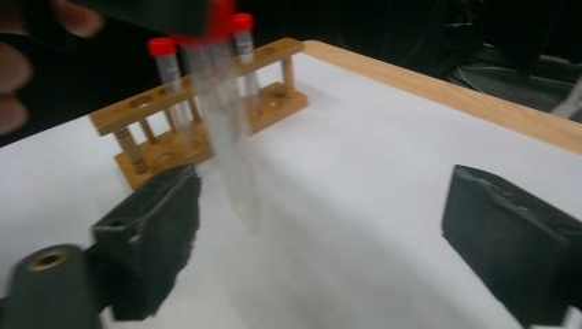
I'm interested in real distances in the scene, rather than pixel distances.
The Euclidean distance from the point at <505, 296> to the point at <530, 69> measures 1.67 meters.
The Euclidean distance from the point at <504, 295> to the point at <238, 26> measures 0.30 meters.
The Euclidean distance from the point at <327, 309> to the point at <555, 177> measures 0.25 meters.
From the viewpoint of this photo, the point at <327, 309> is 0.21 meters away.
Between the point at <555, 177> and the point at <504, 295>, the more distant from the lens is the point at <555, 177>.
